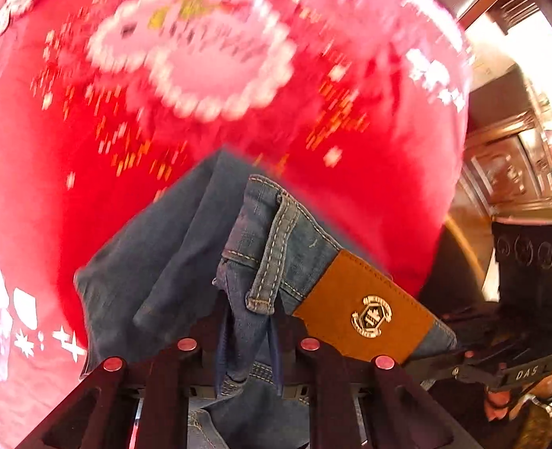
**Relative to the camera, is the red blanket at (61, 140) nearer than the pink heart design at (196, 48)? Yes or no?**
yes

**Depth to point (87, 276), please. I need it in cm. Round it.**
about 13 cm

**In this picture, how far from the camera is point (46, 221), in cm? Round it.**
about 14 cm

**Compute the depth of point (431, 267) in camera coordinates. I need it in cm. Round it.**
about 24 cm

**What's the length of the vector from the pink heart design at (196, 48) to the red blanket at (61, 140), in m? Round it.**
about 0.16 m

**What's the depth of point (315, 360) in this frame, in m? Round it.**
about 0.07 m

